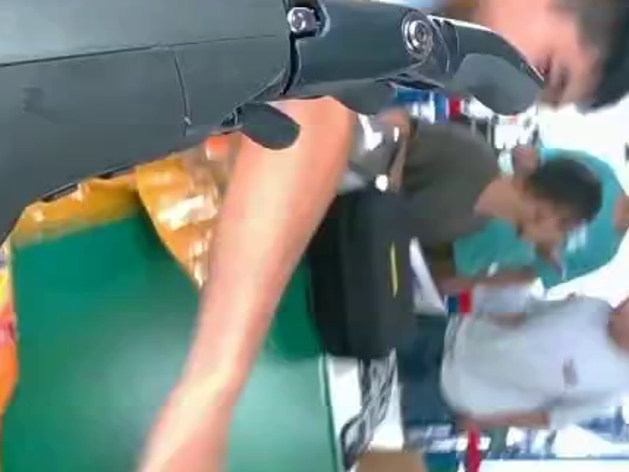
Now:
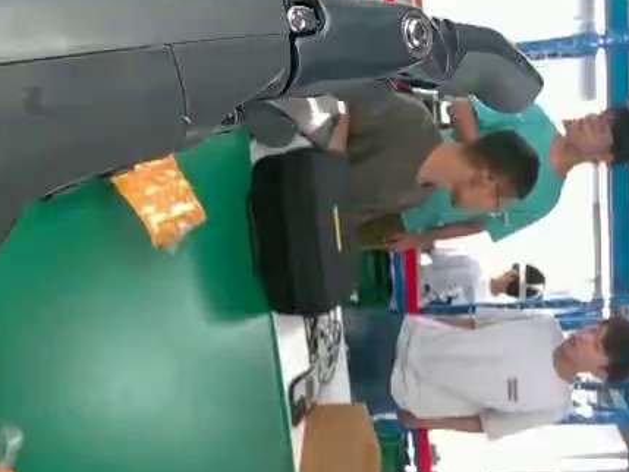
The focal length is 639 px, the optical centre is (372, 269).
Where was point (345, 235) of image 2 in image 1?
[400, 274]
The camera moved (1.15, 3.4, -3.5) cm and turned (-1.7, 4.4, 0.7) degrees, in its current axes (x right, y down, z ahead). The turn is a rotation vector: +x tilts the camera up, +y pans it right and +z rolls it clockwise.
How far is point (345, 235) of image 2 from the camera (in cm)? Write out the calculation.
Match in image 1: (400, 274)
Lens distortion: small
Without the rotation = (400, 274) rotated by (1.7, -4.4, -0.7) degrees = (351, 255)
Parallax in y = 255 - 235 = 20 px
Pixels from centre = 255 - 269 = -14 px
Depth = (focal length * move down - pixels from centre * move ahead) / parallax = (639 * 3.4 - (-14) * (-3.5)) / 20 = (2172.6 - 49) / 20 = 2123.6 / 20 = 106.2 cm
